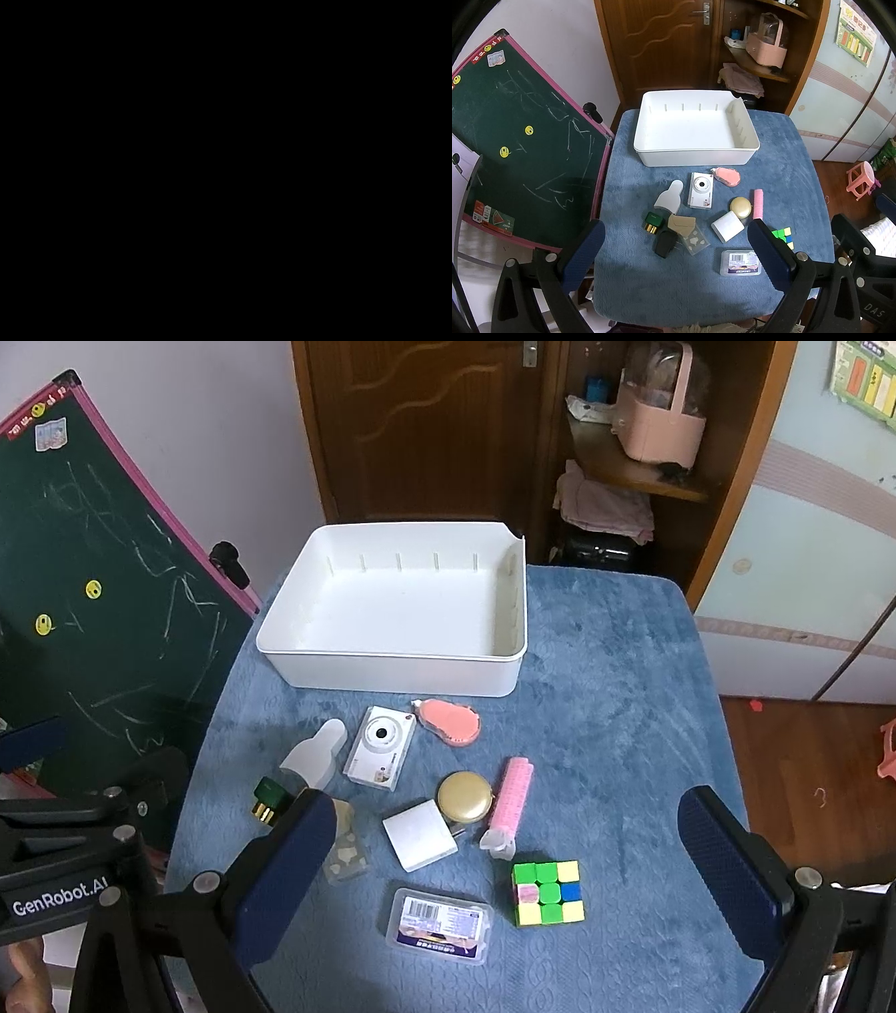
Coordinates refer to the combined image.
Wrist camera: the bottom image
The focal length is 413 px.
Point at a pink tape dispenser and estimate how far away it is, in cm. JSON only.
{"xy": [451, 723], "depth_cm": 43.8}
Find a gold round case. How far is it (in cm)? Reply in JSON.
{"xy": [464, 797], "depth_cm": 39.0}
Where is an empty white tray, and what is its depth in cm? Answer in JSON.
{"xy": [396, 669], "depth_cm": 42.7}
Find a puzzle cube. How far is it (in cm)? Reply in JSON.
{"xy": [548, 894], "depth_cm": 30.3}
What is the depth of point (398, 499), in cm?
144.2
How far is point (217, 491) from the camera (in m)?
0.805
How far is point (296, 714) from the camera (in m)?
0.449
